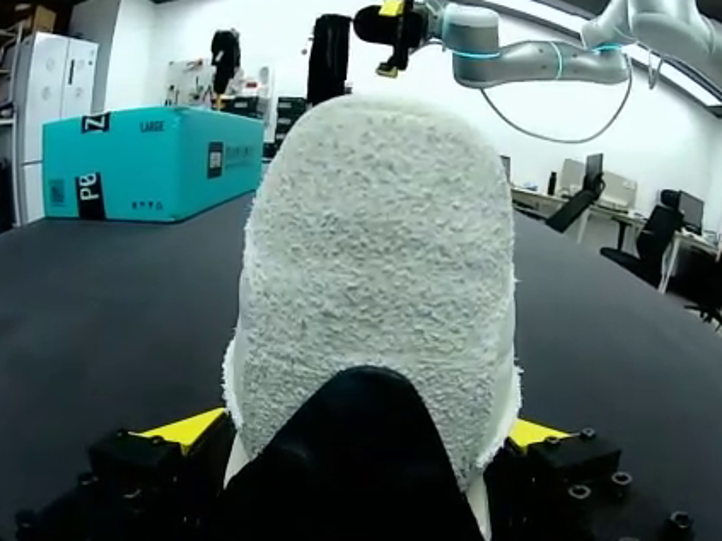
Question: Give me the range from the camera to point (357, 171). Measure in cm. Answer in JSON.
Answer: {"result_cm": 6.5}

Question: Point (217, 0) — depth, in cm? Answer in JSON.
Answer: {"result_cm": 273.0}

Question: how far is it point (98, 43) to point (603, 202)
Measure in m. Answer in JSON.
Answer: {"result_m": 5.331}

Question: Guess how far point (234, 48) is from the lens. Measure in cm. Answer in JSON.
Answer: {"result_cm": 223.1}

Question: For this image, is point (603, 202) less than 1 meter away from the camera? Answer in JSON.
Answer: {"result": false}

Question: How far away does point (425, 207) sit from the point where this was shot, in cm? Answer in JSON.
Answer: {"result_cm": 6.6}

